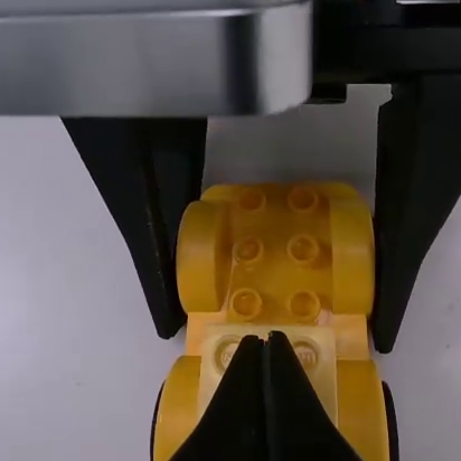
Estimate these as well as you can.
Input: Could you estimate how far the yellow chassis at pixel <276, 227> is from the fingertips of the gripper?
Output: 3.8 cm
